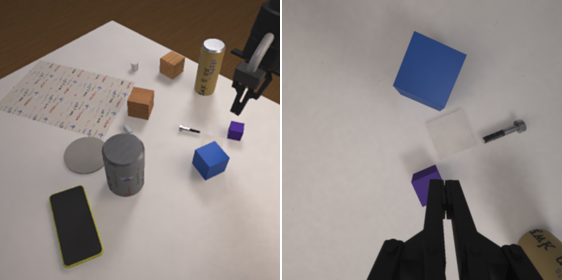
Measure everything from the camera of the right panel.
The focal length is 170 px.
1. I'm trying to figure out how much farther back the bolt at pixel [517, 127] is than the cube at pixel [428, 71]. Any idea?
3.9 cm.
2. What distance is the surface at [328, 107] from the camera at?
Estimated at 19.9 cm.
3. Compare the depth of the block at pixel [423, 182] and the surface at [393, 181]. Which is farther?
My answer is the surface at [393, 181].
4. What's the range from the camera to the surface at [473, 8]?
Roughly 18.5 cm.
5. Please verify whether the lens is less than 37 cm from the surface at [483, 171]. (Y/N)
Y
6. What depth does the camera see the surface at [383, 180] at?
20.6 cm from the camera.
